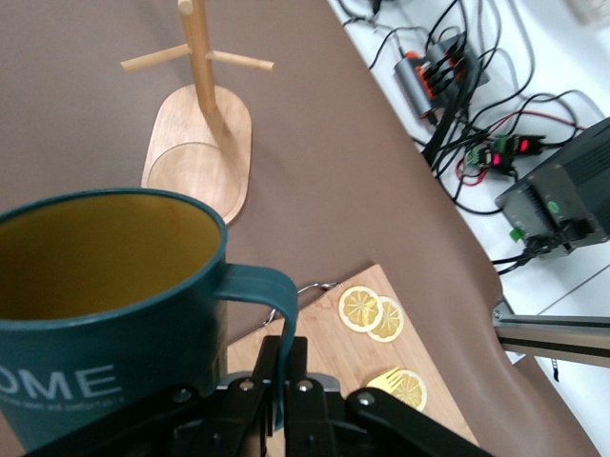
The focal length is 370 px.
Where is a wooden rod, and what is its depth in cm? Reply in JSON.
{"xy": [140, 62], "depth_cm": 35.9}
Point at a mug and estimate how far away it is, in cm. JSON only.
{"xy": [117, 280], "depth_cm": 16.3}
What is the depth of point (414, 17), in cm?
63.6
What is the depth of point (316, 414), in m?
0.099
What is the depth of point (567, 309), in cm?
57.2
